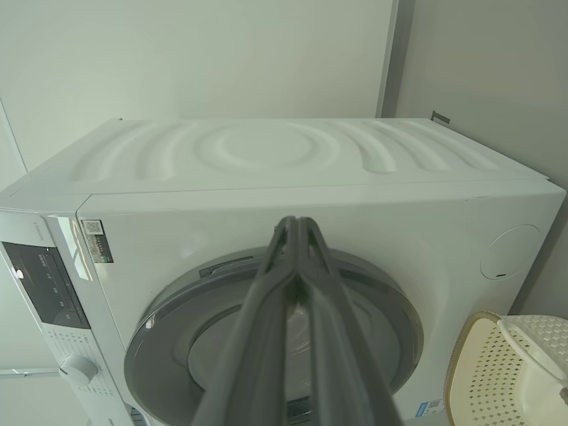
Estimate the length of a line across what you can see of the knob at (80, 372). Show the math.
Actual size ~ 5.2 cm
Endpoints: (64, 360), (91, 380)
Apparent size = sqrt((91 - 64)**2 + (380 - 360)**2) = 34 px
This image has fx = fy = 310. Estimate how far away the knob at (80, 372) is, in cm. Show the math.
Distance from the camera = focal length * actual size / apparent size = 310 * 5.2 / 34 = 47.4 cm
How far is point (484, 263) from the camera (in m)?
0.47
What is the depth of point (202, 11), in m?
0.79
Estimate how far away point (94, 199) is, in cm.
37.3
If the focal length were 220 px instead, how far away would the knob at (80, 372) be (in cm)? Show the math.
Distance from the camera = focal length * actual size / apparent size = 220 * 5.2 / 34 = 33.6 cm
